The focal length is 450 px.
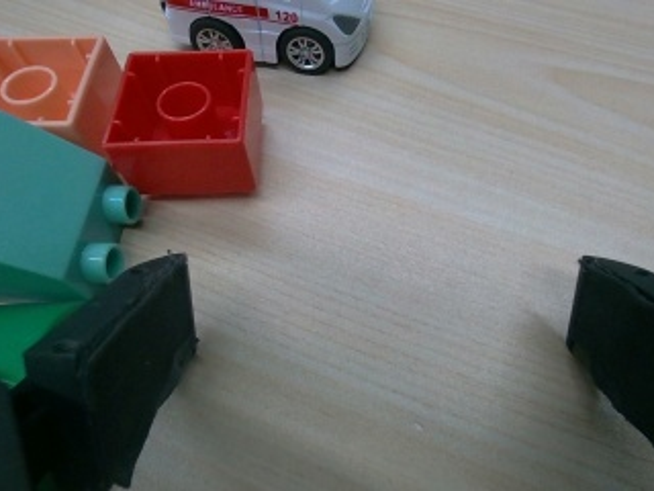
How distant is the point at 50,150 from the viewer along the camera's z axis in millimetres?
99

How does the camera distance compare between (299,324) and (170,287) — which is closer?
(170,287)

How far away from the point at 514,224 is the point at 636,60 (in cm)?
8.2

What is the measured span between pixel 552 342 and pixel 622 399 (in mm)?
27

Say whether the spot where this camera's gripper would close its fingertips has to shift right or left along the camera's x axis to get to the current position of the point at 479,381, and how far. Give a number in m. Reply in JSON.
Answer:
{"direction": "right", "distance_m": 0.020}

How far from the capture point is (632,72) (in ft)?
0.457

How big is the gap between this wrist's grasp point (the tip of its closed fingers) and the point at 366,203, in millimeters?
19

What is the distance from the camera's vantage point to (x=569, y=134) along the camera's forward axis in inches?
5.03

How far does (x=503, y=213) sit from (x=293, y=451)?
77mm

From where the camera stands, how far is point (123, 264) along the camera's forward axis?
0.355 ft

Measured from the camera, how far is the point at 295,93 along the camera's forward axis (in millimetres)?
139

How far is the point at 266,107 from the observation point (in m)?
0.136

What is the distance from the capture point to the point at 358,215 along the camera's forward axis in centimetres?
11.6

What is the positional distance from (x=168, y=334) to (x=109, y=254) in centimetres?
3.7

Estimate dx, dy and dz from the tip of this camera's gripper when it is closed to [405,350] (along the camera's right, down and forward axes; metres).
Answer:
(0.005, 0.017, -0.013)

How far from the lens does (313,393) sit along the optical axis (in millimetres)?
95

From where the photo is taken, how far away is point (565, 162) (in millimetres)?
123

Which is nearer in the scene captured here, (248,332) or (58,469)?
(58,469)

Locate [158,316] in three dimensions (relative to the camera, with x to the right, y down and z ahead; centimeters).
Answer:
(-2.7, 1.1, 7.3)

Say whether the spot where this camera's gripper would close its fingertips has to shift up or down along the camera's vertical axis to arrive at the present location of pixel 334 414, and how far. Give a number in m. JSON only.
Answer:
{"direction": "down", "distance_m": 0.029}

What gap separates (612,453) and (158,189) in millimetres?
119

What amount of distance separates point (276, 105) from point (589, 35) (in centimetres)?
11.0

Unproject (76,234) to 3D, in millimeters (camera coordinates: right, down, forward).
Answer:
(-54, -2, 98)

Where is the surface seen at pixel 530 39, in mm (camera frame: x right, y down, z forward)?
(69, -70, 148)

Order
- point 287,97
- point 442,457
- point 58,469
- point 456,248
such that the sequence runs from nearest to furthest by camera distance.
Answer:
point 58,469 → point 442,457 → point 456,248 → point 287,97

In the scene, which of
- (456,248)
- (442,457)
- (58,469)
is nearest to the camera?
(58,469)

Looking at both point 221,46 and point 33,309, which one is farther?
point 221,46
